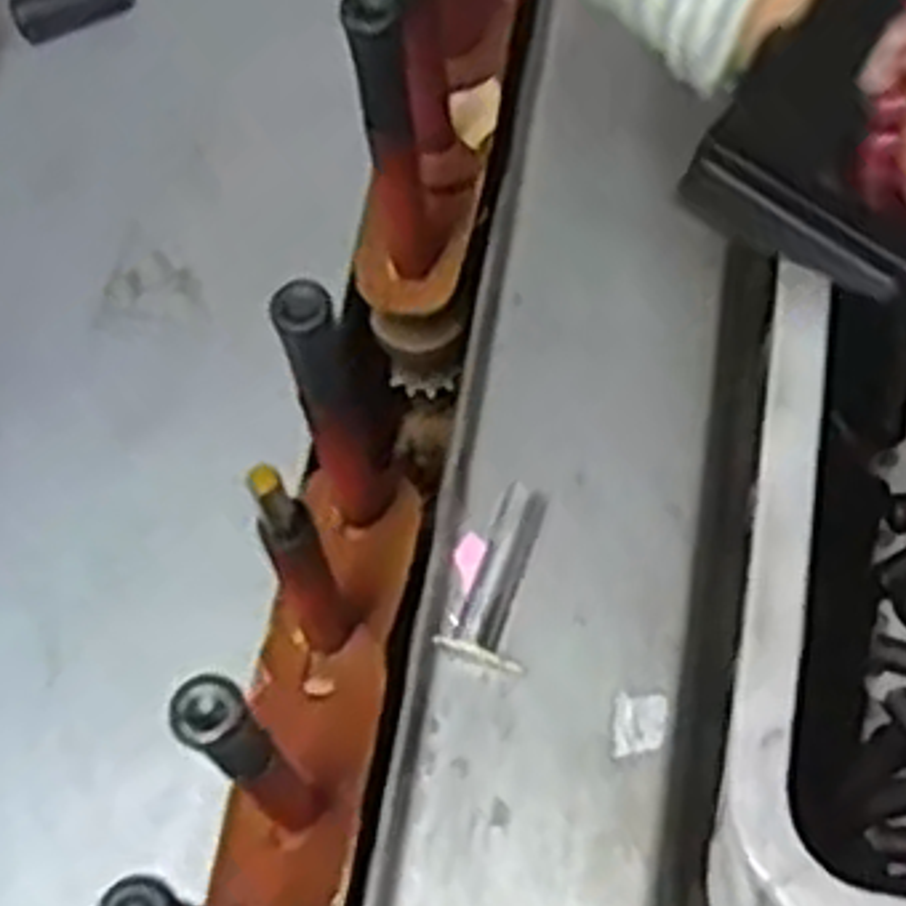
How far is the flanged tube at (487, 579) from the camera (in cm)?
54.7
